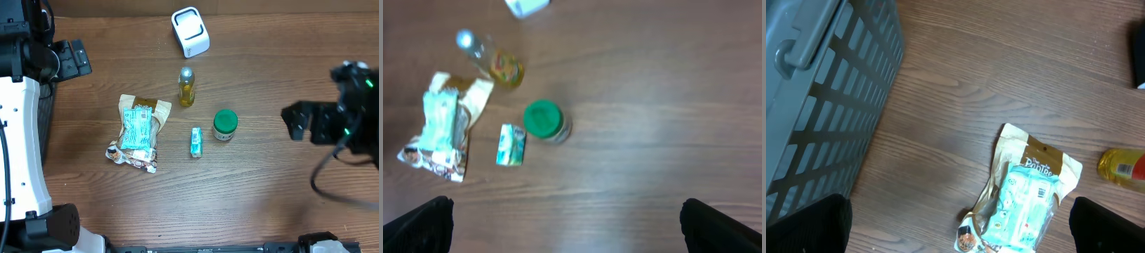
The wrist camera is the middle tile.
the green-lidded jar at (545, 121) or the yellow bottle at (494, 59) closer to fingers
The green-lidded jar
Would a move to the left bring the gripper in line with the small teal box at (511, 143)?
Yep
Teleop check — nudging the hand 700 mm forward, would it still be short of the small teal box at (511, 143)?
Nope
